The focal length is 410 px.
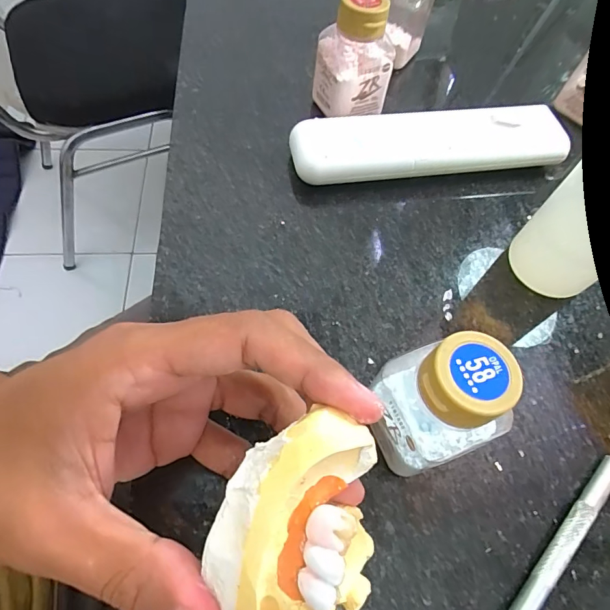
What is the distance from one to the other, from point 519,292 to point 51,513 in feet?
0.78

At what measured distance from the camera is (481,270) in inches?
9.51

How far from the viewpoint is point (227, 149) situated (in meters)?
0.27

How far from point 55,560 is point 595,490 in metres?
0.21

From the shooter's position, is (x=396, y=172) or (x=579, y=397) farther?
(x=396, y=172)

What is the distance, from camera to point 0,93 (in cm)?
85.3

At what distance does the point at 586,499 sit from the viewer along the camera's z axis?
0.18m

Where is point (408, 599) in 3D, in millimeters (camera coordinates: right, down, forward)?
(41, 116, 162)

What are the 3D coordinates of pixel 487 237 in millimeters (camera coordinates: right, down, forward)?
(112, -42, 255)

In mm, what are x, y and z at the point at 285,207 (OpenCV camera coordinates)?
(-12, -59, 252)

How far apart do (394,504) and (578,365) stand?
125 millimetres

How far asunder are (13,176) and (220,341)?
142.6 centimetres

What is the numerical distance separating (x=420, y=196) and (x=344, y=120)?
69 mm

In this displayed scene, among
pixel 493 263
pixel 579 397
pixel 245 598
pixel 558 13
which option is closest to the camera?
pixel 245 598

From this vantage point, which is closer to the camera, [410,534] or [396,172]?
[410,534]

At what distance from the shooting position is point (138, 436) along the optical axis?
6.40 inches

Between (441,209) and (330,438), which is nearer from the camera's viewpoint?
(330,438)

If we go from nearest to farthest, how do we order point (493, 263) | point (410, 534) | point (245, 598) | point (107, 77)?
point (245, 598) → point (410, 534) → point (493, 263) → point (107, 77)

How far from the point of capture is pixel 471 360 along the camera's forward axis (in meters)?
0.14

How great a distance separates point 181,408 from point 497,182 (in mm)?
244

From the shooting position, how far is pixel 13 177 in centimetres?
121.1

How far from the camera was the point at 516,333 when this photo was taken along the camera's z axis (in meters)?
0.22

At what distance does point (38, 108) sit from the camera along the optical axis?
2.580ft
